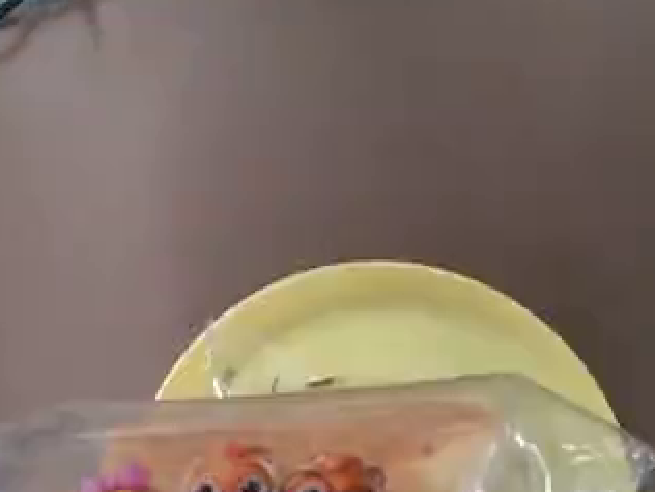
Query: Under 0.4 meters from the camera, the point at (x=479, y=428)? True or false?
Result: true
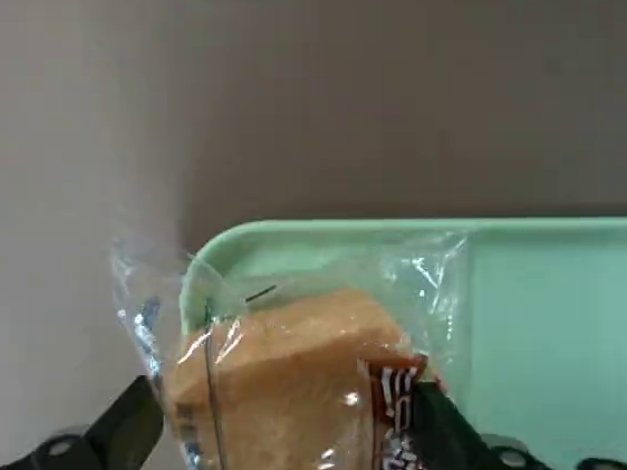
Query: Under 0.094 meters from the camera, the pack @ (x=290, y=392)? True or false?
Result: false
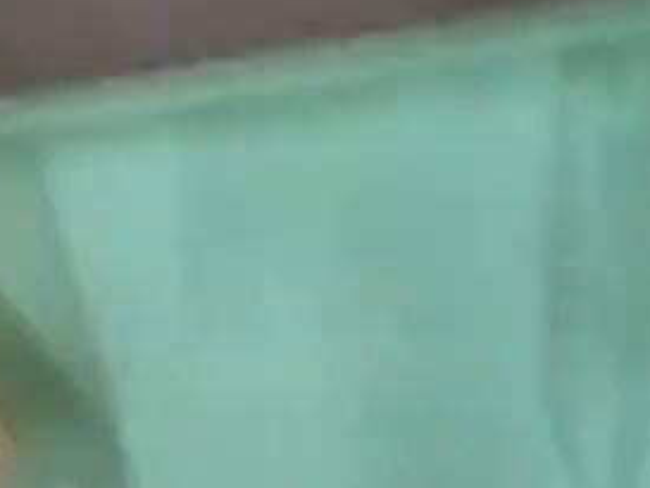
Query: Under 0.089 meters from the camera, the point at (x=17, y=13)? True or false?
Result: false
